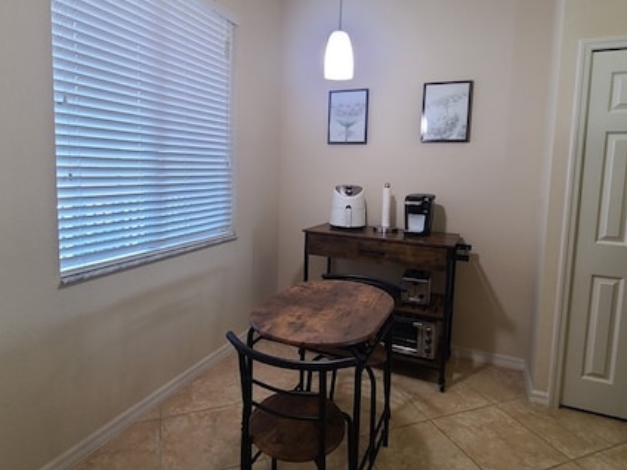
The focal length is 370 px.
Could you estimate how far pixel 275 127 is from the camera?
3160mm

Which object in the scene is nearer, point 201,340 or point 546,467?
point 546,467

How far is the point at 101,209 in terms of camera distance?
5.86 ft

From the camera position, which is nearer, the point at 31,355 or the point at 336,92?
the point at 31,355

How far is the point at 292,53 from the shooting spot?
10.1 ft

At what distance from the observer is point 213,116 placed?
2466 mm

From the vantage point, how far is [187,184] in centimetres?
232

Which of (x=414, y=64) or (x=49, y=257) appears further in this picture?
(x=414, y=64)

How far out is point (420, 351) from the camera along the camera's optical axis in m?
2.56

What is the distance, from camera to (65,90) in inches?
61.1

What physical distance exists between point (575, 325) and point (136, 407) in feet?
8.42

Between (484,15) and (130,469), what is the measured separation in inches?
134

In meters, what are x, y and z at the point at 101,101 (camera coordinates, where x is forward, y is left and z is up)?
(1.71, 1.02, 0.65)

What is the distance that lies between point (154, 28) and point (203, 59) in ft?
1.32

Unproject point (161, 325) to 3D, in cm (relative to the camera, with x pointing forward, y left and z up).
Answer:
(223, 90, -52)

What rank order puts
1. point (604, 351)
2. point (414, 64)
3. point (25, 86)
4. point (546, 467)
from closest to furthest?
1. point (25, 86)
2. point (546, 467)
3. point (604, 351)
4. point (414, 64)

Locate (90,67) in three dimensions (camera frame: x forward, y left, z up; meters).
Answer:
(1.64, 1.04, 0.79)

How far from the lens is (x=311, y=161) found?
10.5ft

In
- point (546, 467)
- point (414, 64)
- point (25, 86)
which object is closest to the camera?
point (25, 86)

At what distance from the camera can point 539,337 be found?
7.84 feet

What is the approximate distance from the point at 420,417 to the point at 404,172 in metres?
1.67

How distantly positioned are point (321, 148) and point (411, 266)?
126 centimetres

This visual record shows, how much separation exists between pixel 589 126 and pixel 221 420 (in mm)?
2631
